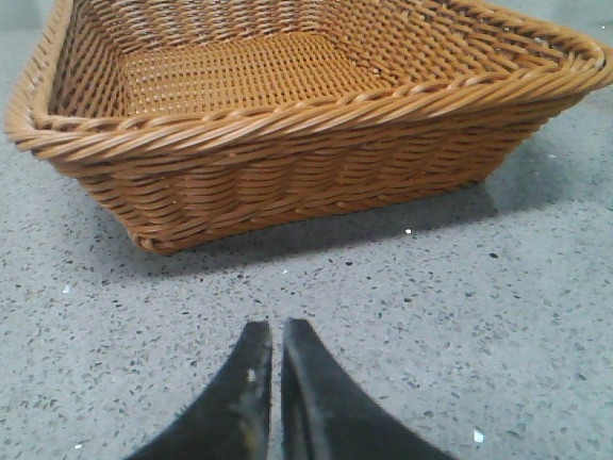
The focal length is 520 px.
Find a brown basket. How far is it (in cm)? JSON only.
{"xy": [212, 119], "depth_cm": 17.3}
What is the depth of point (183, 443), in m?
0.066
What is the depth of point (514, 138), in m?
0.224
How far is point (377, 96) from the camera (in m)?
0.184
